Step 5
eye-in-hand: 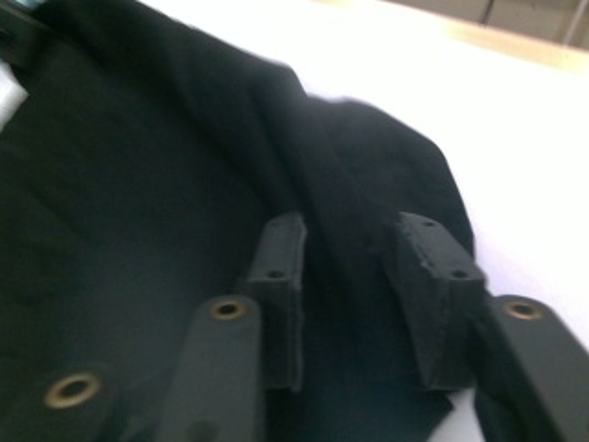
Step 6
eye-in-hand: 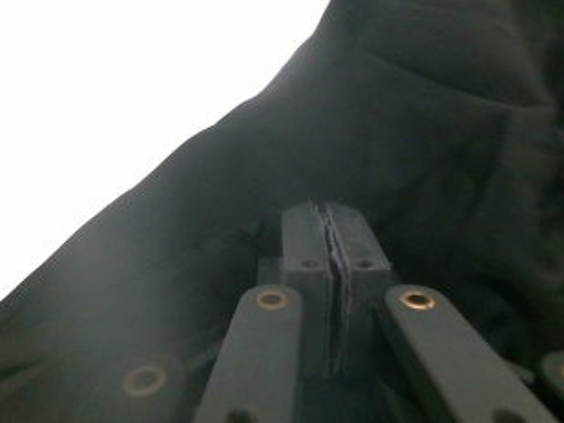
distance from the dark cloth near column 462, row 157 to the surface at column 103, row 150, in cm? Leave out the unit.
13.6
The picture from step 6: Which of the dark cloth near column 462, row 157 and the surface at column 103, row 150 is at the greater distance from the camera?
surface at column 103, row 150
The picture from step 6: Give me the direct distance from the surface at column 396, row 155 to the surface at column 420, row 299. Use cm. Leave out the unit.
7.1
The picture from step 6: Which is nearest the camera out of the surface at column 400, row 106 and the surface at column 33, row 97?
surface at column 400, row 106
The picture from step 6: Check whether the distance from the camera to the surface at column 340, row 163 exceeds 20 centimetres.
nope
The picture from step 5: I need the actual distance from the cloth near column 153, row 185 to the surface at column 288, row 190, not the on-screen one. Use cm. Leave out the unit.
6.1
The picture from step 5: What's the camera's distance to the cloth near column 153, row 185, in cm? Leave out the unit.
18.0
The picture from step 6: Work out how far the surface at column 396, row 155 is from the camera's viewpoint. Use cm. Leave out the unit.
13.2
